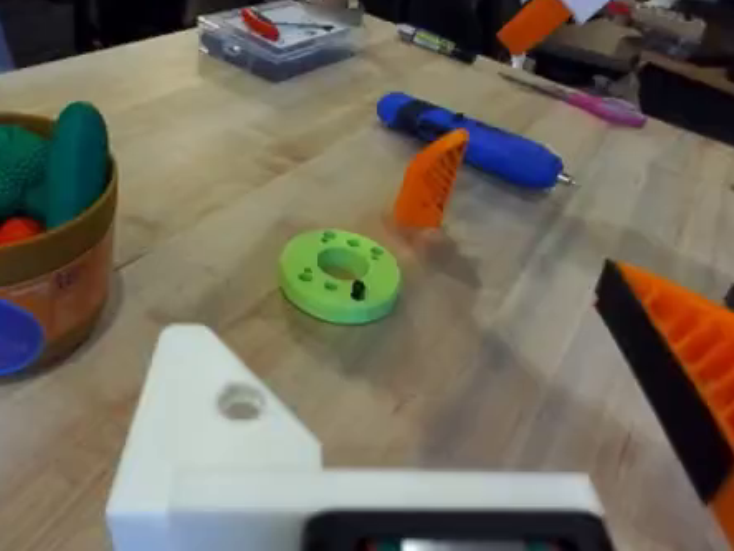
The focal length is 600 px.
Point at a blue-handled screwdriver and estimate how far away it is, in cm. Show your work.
Position in the image: (501, 154)
Edges: (377, 103), (574, 182)
Size in the image = sqrt((574 - 377)**2 + (182 - 103)**2) = 212 px
True size ~ 22.6 cm
Depth = focal length * true size / size in the image = 600 * 22.6 / 212 = 64.0 cm
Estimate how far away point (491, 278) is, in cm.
48.3
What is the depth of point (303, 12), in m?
0.830
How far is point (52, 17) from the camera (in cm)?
288.9
